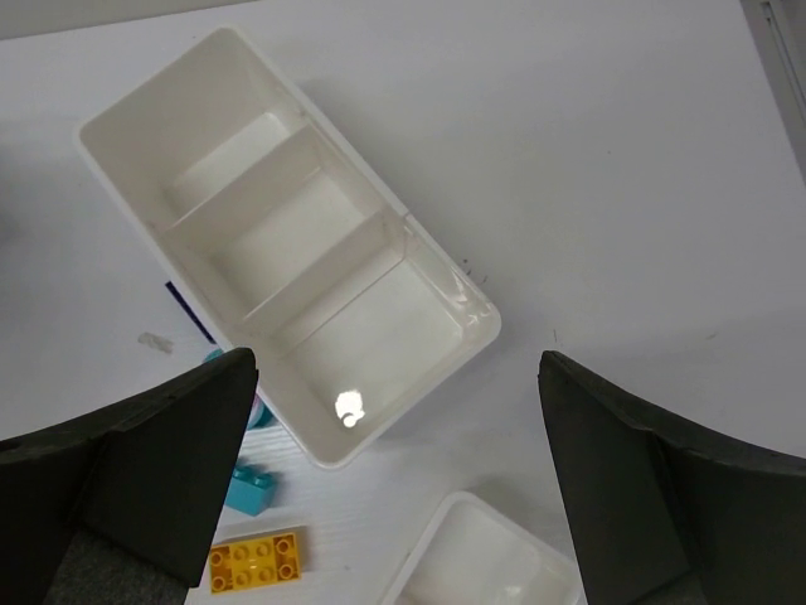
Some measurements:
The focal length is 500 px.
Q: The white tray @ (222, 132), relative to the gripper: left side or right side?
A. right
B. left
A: B
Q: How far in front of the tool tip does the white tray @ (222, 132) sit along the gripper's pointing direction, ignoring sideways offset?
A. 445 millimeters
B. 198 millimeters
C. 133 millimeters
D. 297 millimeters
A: D
